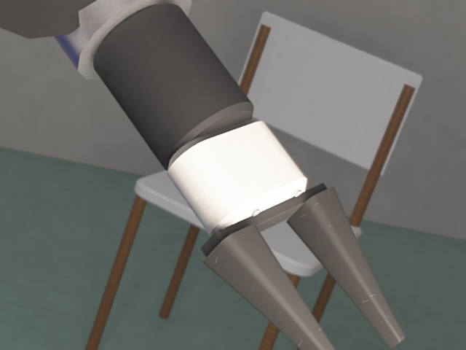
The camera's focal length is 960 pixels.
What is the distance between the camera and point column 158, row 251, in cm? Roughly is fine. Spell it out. two hundred ninety-five centimetres
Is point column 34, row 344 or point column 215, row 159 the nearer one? point column 215, row 159
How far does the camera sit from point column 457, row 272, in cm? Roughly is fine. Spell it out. three hundred seventy-four centimetres
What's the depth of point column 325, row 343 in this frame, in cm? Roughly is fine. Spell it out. forty-six centimetres
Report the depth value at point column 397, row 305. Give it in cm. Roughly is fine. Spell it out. three hundred twenty-one centimetres
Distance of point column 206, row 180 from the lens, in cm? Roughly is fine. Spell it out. forty-eight centimetres
